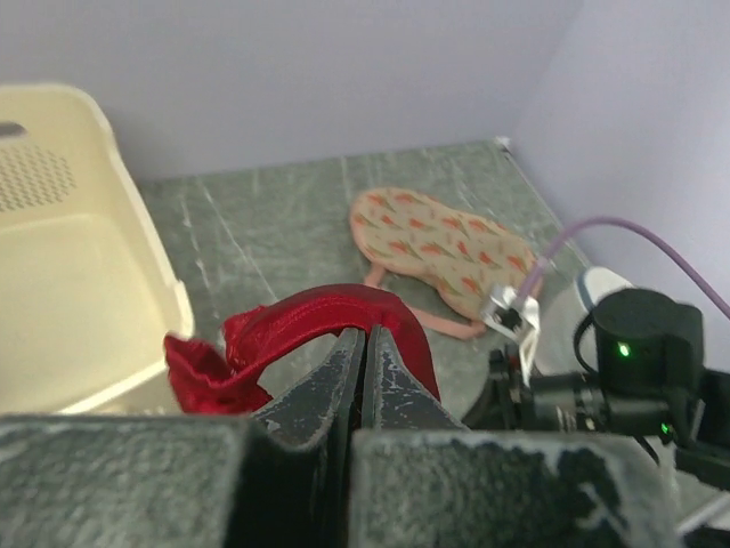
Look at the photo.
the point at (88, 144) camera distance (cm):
57.4
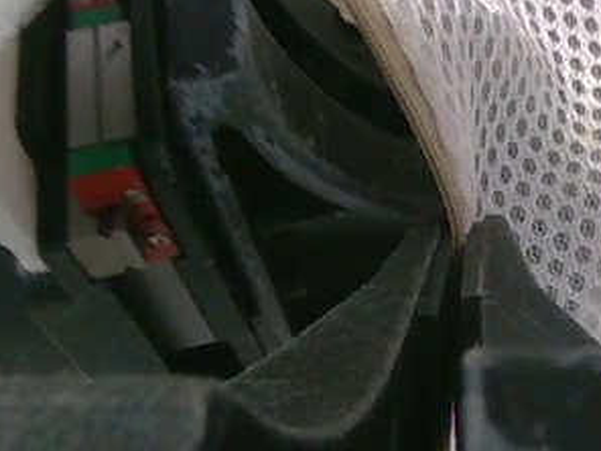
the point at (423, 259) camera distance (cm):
11.9
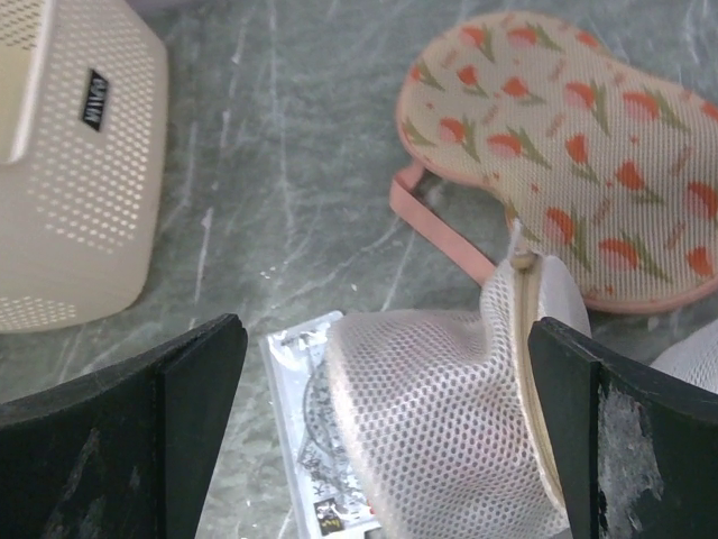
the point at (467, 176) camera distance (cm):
37.6
